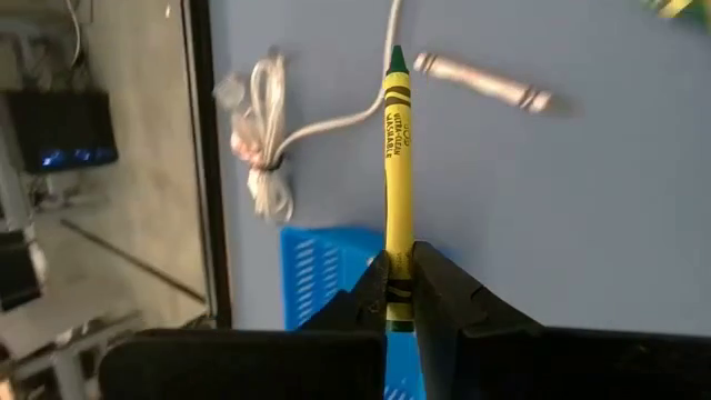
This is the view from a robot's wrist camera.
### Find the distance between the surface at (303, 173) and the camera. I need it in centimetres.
29.4 cm.

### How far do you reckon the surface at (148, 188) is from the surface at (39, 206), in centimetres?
111.0 cm.

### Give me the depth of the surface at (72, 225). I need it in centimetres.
311.6 cm.

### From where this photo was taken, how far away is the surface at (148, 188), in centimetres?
215.1 cm.

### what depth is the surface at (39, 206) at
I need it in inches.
100.6 in.

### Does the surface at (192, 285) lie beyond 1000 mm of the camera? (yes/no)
Yes.

